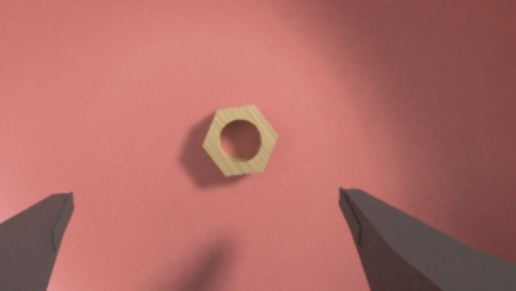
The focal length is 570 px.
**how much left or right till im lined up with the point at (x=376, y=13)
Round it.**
For the point at (x=376, y=13): 4 cm right.

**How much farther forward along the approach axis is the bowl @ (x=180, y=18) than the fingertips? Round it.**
4 cm along the approach axis.

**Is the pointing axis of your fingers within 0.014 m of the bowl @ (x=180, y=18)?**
no

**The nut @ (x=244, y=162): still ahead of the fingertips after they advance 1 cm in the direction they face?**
yes

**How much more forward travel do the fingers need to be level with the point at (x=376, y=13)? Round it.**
About 3 cm, forward only.

